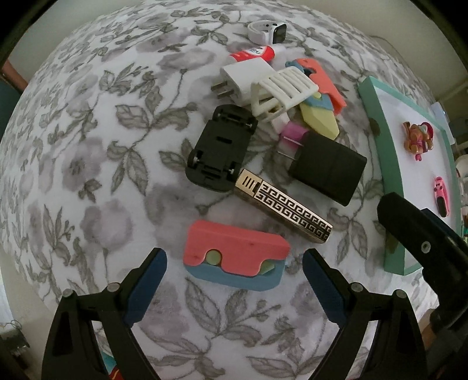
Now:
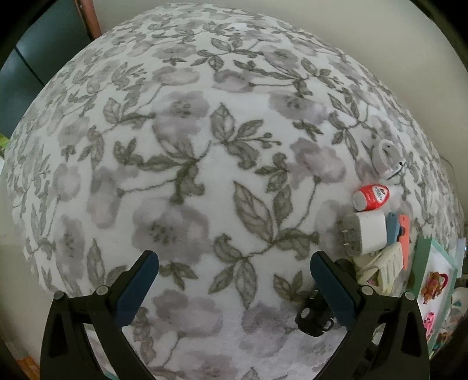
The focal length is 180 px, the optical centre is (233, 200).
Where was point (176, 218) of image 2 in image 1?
[83, 150]
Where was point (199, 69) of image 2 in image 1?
[92, 61]
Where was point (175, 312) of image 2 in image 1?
[95, 227]
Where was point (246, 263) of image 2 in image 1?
[132, 153]
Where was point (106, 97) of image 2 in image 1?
[39, 116]
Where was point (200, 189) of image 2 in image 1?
[94, 124]
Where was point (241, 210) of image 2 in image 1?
[121, 119]
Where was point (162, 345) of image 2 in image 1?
[98, 275]
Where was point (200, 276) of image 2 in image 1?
[103, 182]
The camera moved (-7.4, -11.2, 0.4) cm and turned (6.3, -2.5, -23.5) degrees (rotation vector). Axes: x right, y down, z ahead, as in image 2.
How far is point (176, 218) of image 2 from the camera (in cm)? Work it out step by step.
Same point in image 1: (83, 150)
Lens distortion: too large to triangulate
Depth ≈ 14.9 cm
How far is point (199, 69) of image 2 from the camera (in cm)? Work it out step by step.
Same point in image 1: (92, 61)
Lens distortion: too large to triangulate
Depth ≈ 19.0 cm
